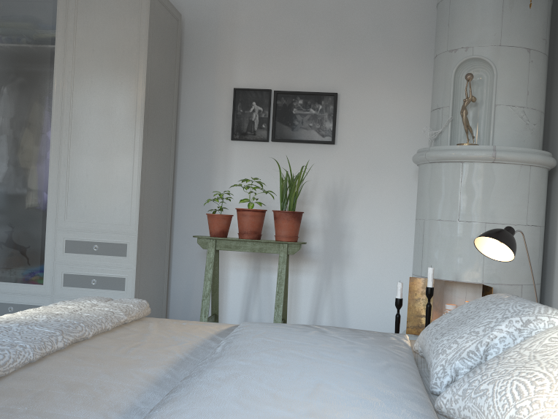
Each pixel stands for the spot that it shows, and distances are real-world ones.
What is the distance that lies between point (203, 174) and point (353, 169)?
992mm

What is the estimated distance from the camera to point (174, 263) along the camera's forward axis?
14.2ft

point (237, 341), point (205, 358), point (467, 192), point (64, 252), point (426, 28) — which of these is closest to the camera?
point (205, 358)

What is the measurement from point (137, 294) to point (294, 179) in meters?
1.10

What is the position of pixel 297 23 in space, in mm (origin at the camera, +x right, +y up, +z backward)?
(122, 1210, -4264)

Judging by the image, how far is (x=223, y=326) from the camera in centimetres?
218

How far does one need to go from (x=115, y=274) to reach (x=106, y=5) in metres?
1.50

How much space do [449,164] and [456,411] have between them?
233 centimetres

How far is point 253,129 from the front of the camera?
428cm

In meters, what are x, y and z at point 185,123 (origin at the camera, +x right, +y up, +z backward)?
(-0.62, 0.57, -4.35)

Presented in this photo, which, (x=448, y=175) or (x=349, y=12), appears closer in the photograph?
(x=448, y=175)

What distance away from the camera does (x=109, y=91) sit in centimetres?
364

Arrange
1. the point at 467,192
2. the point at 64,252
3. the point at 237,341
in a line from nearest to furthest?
the point at 237,341 < the point at 467,192 < the point at 64,252

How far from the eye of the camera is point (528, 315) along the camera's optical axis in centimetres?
150

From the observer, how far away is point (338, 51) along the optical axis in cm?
423

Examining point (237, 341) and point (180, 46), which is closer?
point (237, 341)

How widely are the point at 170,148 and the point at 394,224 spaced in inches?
59.7

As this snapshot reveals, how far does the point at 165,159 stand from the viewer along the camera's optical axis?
13.3 feet

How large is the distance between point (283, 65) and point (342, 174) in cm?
81

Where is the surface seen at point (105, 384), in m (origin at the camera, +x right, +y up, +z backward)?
(-0.36, -0.36, -1.33)

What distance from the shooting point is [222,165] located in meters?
4.31

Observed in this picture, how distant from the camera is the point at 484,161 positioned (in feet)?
10.9

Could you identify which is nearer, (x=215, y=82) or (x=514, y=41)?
(x=514, y=41)
